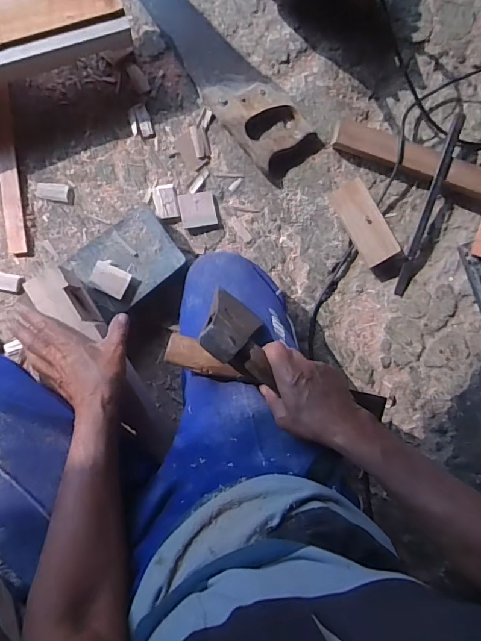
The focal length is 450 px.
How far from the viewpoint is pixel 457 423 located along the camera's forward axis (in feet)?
2.70

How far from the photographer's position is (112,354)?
1.763 ft

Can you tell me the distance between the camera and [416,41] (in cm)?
79.2

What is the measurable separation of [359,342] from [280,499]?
429 millimetres

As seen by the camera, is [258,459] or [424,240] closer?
[258,459]

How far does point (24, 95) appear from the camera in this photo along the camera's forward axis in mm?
734

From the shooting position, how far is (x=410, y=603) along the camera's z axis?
29.9 centimetres

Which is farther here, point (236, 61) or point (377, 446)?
point (236, 61)

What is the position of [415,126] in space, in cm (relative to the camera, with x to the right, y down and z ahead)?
(31.6, -35.0, 80.9)

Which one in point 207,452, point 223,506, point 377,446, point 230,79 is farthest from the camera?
point 230,79

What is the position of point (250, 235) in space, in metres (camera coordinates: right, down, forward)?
(0.017, -0.149, 0.783)

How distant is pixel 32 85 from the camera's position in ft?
2.42

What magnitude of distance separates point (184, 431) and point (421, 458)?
0.27 metres

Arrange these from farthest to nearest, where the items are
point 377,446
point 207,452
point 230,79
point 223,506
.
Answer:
point 230,79 > point 207,452 > point 377,446 > point 223,506

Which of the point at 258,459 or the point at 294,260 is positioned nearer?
the point at 258,459

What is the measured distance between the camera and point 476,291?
2.664ft

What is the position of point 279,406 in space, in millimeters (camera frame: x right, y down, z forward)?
(45, 100, 523)

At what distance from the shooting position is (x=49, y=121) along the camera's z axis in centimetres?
73.9

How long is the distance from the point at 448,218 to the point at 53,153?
702 millimetres

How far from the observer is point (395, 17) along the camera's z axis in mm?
785

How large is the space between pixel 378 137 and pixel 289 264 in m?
0.26

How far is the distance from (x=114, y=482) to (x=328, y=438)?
235 millimetres

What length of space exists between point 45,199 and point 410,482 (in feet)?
2.24
